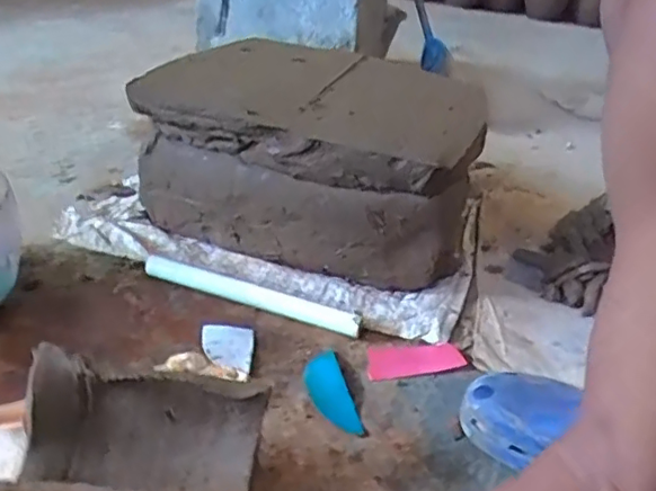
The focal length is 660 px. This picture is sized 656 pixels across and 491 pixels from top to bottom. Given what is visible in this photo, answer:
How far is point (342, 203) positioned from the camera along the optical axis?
29.58 inches

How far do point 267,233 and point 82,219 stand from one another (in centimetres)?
25.1

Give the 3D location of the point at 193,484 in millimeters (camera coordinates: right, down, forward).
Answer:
(-98, 174, 476)

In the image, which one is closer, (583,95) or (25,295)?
(25,295)

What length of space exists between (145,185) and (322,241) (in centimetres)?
24.2

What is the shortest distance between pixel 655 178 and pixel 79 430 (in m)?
0.410

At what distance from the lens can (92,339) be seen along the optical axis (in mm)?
662

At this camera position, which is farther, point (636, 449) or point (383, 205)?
point (383, 205)

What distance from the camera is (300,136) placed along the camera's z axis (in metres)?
0.732

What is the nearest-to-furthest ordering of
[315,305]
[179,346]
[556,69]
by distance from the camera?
[179,346] → [315,305] → [556,69]

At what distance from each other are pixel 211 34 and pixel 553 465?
120.7 cm

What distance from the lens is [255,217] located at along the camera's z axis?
806mm

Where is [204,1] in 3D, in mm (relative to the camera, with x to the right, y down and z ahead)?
(-245, -485, 1305)

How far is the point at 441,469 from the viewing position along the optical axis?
1.893ft

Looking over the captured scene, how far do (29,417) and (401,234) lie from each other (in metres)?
0.433

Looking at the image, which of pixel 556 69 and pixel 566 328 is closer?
pixel 566 328

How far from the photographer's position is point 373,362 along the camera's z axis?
0.686 meters

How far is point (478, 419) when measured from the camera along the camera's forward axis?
58.9 cm

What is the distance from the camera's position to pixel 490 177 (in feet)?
4.129

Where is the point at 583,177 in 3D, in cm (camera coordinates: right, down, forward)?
(59.4, -15.9, 152.9)

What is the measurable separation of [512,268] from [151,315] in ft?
1.590

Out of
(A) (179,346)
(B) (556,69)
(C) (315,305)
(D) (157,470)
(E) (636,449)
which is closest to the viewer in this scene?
(E) (636,449)

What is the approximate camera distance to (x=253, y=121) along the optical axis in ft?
2.458
